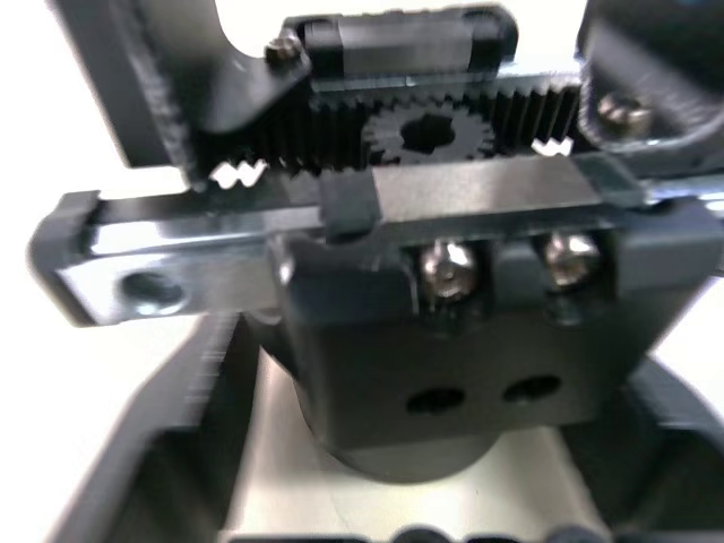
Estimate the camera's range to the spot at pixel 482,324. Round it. Roughly 2 inches.
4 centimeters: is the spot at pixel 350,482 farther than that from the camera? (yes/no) Yes.
